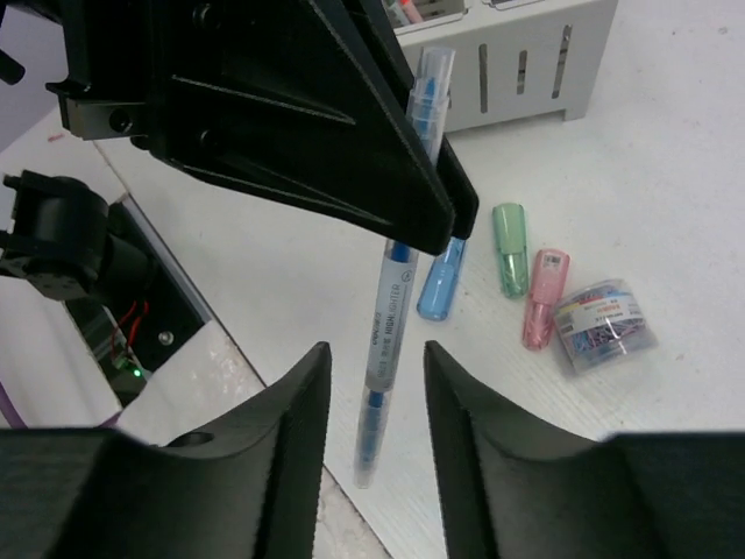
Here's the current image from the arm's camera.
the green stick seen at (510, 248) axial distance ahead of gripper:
19.2 centimeters
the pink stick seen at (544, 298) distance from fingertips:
25.8 centimeters
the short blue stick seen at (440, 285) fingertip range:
24.8 centimeters
